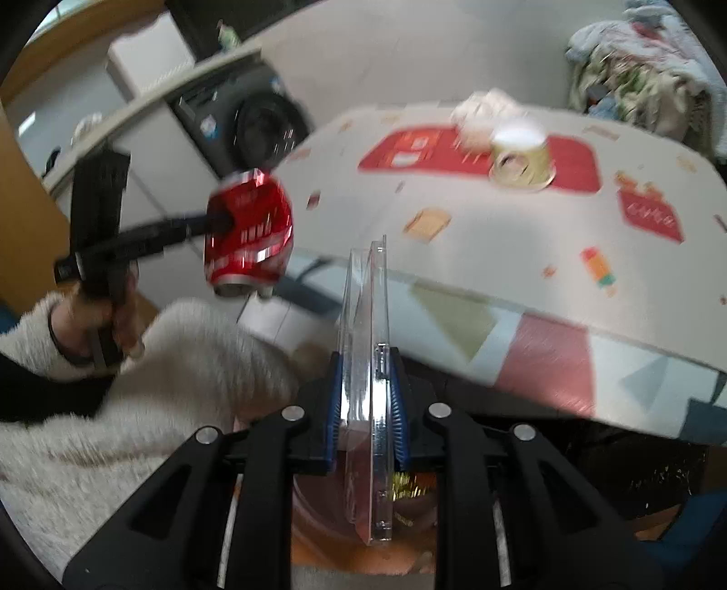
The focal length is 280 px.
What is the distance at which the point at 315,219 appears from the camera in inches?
14.91

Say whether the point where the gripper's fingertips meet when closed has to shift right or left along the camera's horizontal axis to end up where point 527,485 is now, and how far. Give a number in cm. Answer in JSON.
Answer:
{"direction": "right", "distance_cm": 3.6}

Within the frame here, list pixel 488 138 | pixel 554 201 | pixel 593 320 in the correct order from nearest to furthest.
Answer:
pixel 593 320 → pixel 554 201 → pixel 488 138

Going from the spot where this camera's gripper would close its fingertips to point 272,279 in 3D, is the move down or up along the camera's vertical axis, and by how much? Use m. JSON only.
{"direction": "up", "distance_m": 0.045}

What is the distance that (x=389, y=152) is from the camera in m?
0.438

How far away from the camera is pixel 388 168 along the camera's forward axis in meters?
0.403

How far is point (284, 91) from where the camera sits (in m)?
1.129

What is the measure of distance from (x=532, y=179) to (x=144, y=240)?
15.08 inches

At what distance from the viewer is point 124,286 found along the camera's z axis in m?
0.188

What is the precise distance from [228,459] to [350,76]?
56.26 inches

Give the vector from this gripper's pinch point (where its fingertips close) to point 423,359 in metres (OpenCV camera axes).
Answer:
(0.049, 0.020, 0.094)

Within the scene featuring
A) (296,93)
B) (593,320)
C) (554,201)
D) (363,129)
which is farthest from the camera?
(296,93)

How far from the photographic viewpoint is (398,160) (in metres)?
0.409

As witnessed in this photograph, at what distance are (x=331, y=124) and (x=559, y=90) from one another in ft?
3.335

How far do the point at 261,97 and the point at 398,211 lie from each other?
43.53 inches

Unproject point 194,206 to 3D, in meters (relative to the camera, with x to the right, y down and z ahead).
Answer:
(-0.633, -0.318, 0.873)

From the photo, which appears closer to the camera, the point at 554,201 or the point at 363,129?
the point at 554,201

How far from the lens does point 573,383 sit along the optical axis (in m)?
0.153

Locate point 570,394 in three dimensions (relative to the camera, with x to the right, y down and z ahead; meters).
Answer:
(0.149, 0.075, 0.151)

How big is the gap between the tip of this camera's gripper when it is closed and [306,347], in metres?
0.727

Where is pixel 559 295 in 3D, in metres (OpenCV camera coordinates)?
(0.161, 0.004, 0.190)

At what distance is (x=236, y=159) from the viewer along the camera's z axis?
0.941m

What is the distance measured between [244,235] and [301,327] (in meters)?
0.759

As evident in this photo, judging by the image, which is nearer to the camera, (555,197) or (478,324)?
(478,324)

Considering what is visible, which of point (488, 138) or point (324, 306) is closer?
point (324, 306)

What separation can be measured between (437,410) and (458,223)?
0.244 metres

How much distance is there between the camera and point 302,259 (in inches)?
13.29
